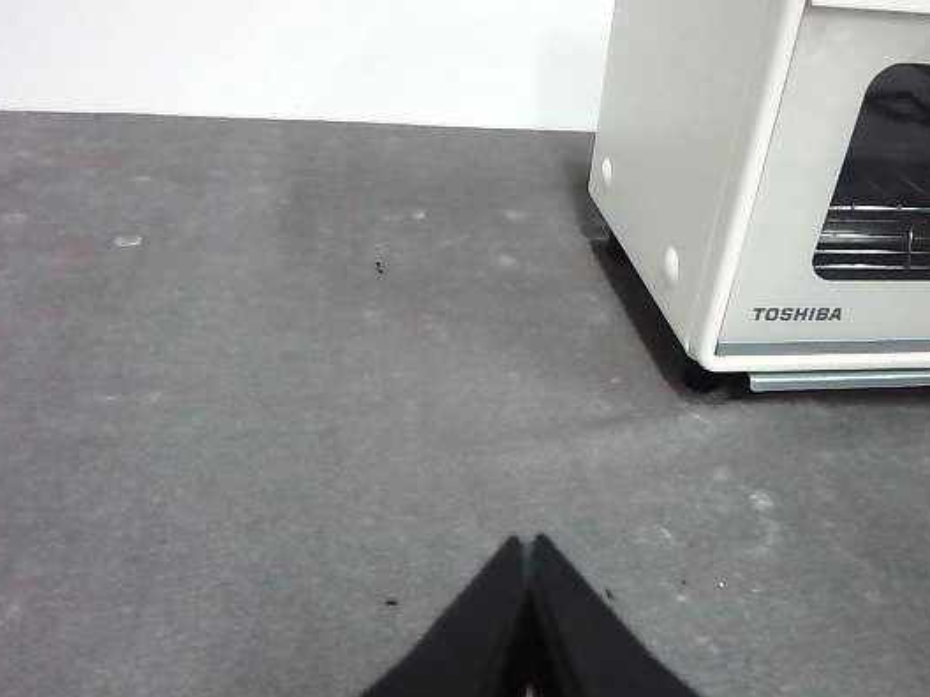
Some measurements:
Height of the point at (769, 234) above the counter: 92mm
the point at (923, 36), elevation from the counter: 168mm
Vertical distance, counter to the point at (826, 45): 163mm
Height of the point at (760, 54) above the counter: 158mm
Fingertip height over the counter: 121mm
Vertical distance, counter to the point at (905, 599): 0mm
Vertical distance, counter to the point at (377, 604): 0mm
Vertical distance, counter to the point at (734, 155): 120mm
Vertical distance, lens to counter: 212mm
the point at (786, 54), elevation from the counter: 160mm
